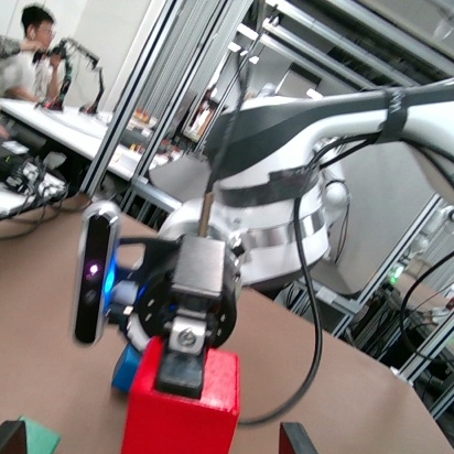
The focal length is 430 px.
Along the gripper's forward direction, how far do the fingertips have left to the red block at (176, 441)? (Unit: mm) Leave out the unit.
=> 137
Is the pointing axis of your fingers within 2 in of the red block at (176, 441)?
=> nope
